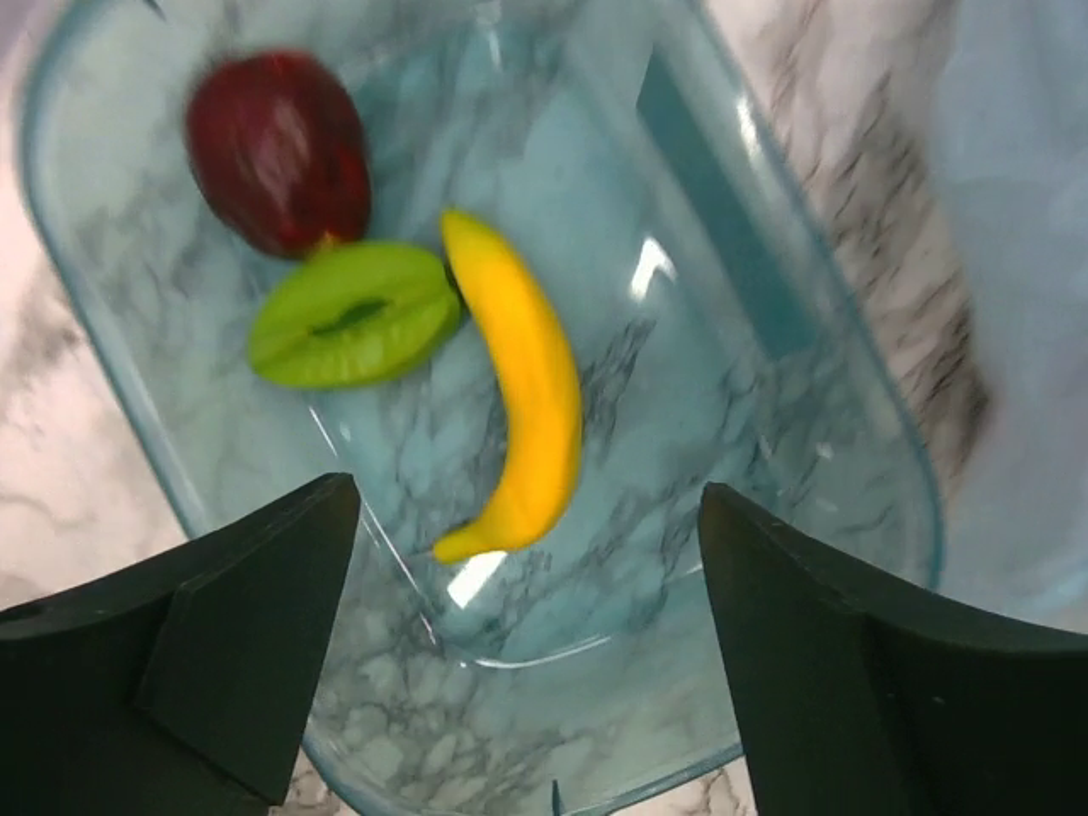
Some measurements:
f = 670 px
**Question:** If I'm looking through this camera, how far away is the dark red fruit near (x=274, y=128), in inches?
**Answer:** I'd estimate 10.0in.

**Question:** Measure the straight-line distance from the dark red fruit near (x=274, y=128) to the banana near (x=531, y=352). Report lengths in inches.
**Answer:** They're about 5.2in apart.

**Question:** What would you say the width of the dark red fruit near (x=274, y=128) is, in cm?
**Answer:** Best guess: 6.9cm.

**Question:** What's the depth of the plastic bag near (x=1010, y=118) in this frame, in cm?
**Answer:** The depth is 29.8cm.

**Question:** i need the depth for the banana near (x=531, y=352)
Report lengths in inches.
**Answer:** The depth is 11.0in.

